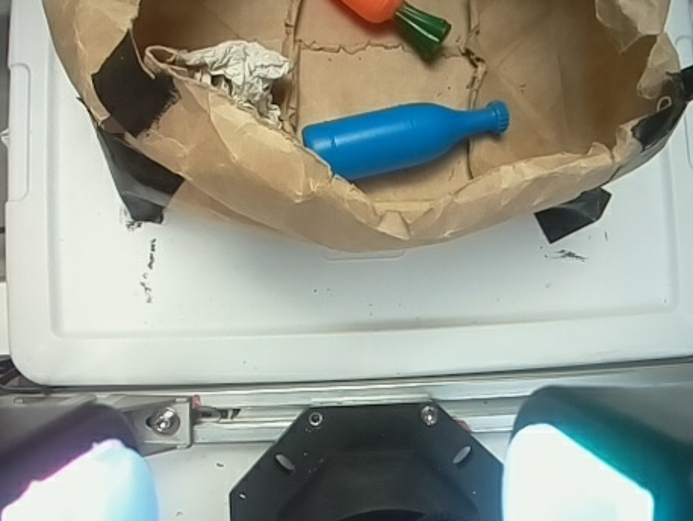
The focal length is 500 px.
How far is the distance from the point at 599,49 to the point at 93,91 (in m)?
0.265

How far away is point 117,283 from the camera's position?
276 mm

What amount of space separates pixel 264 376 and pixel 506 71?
0.225 metres

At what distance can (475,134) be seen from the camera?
0.927 feet

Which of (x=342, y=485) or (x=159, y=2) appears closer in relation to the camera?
(x=342, y=485)

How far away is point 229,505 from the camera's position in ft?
0.859

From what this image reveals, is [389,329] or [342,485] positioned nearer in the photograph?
[342,485]

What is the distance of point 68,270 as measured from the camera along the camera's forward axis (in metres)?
0.275

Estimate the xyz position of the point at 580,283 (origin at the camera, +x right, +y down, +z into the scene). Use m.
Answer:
(0.134, 0.013, 0.290)

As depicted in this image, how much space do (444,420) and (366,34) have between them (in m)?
0.222

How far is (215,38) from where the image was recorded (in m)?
0.283

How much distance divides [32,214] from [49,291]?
0.152 ft

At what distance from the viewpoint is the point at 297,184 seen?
0.161 m

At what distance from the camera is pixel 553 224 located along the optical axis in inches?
11.25

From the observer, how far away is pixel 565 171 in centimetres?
16.5

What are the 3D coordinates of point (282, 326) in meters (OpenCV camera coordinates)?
(-0.036, 0.037, 0.279)

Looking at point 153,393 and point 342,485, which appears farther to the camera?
point 153,393

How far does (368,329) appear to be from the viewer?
11.11 inches

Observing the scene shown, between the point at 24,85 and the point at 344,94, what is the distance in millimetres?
191

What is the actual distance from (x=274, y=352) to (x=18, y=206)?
17.2 centimetres

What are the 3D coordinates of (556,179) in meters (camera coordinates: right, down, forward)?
(0.069, -0.027, 0.167)
